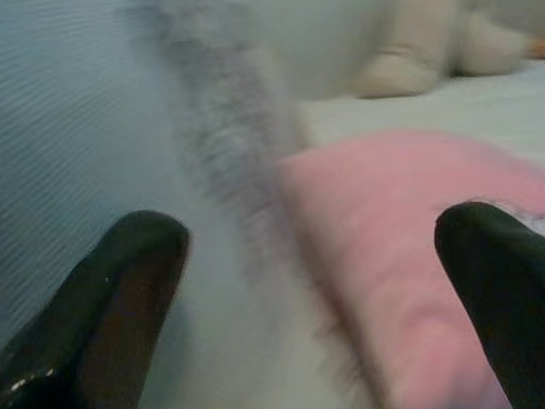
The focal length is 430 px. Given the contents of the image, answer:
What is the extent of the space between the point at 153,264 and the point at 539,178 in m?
0.33

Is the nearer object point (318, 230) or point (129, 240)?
point (129, 240)

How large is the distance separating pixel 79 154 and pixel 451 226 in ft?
0.28

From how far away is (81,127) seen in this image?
100mm

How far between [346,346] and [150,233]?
0.588 ft

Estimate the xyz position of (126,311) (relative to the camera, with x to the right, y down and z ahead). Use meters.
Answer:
(-0.024, 0.018, 0.072)

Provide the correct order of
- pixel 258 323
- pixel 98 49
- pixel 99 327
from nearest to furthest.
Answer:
pixel 99 327 → pixel 98 49 → pixel 258 323

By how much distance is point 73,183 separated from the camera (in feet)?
0.31

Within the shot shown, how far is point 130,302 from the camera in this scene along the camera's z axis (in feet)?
0.24

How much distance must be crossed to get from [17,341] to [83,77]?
0.220ft

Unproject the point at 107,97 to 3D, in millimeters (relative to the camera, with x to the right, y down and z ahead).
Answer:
(-43, -28, 112)

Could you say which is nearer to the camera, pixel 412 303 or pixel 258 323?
pixel 258 323

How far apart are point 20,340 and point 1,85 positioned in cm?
5.0

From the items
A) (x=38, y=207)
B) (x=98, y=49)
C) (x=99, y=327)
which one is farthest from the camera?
(x=98, y=49)

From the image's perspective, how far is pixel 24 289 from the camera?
0.271 feet

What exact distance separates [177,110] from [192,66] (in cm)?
3.0

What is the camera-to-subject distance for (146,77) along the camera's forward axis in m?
0.14

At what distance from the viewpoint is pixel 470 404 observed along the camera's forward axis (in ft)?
0.63

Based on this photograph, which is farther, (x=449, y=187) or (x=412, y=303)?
(x=449, y=187)

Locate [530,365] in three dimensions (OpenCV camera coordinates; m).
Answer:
(0.043, 0.027, 0.072)

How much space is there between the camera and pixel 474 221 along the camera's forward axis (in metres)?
0.09

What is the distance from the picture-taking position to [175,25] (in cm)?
16.8

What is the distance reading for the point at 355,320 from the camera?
24.2cm
